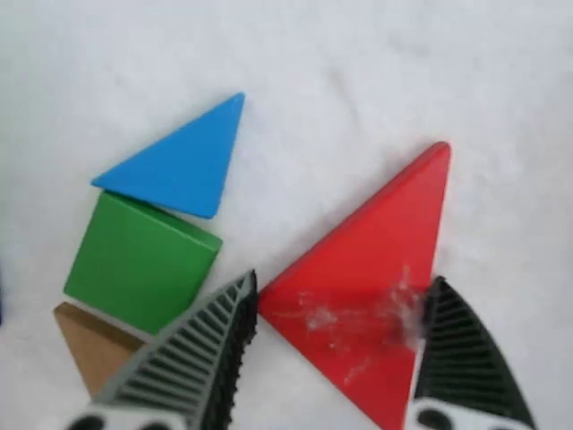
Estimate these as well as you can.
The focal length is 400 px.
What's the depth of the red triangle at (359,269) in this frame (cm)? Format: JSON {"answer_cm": 11.1}
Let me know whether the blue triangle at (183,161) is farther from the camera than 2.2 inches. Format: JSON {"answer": true}
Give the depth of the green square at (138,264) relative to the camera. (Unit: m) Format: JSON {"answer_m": 0.110}
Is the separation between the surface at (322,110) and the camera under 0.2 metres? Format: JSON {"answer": true}
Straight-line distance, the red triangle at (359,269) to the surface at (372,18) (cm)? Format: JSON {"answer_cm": 6.3}
